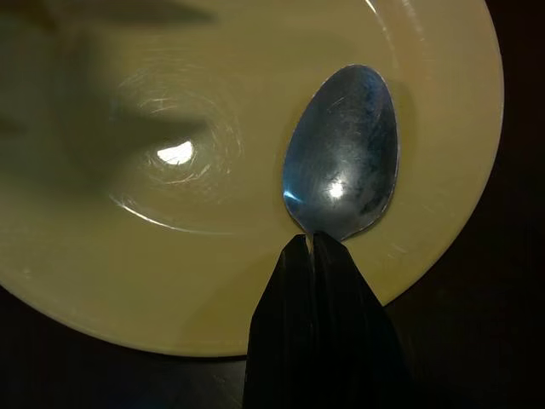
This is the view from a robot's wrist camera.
1. How far from the camera would you say the spot at pixel (259, 236) is in centimetres? Tell me briefly.
The z-distance from the camera to the spot at pixel (259, 236) is 11.3 cm.
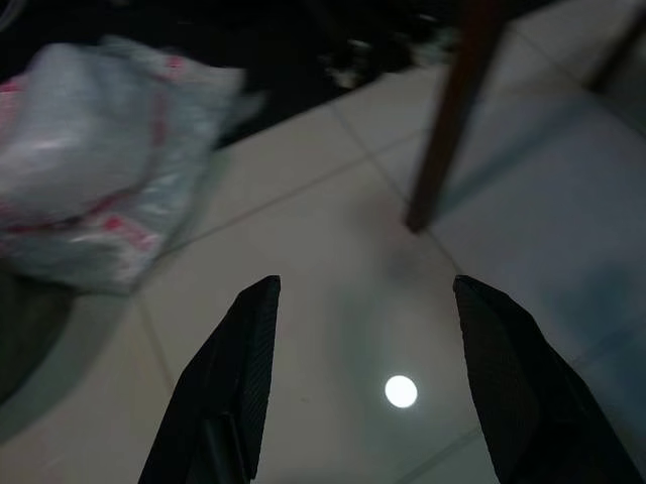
2. How far from the camera would you say the spot at pixel (503, 466) is in centimetres? Tell me briefly.
The z-distance from the camera to the spot at pixel (503, 466) is 8.1 cm.
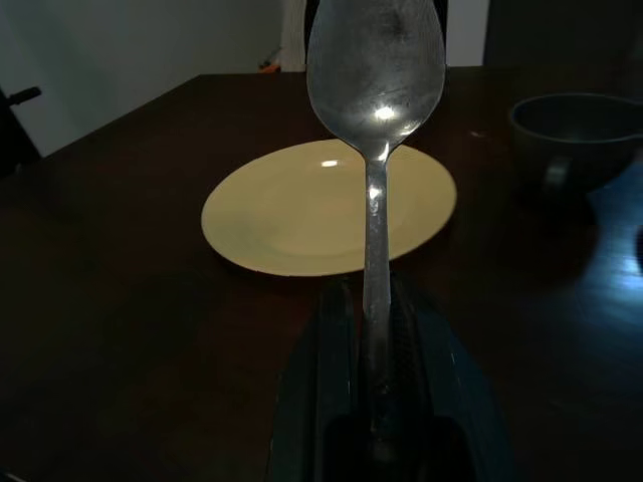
3. How far from the camera would you say the spot at pixel (136, 238) is in centimetres? Tell me briefly.
The z-distance from the camera to the spot at pixel (136, 238) is 37.6 cm.
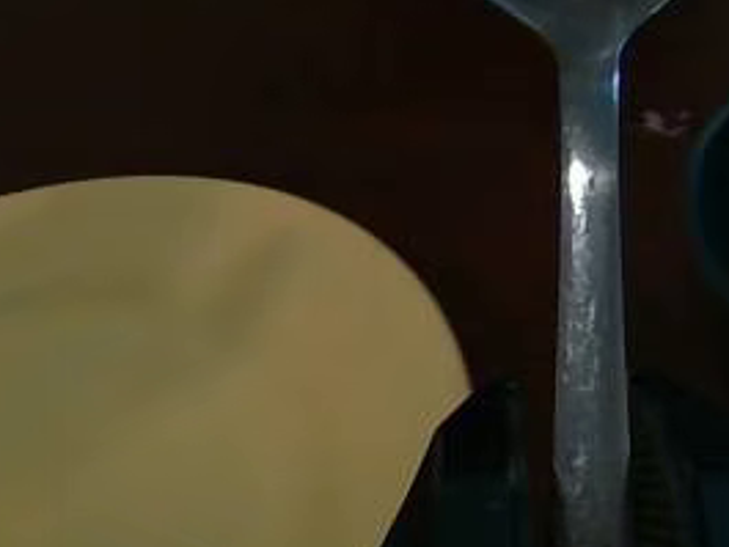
4. How far from the camera would you say the spot at pixel (430, 366) is in centimetres? Tell me briefly.
The z-distance from the camera to the spot at pixel (430, 366) is 20.7 cm.
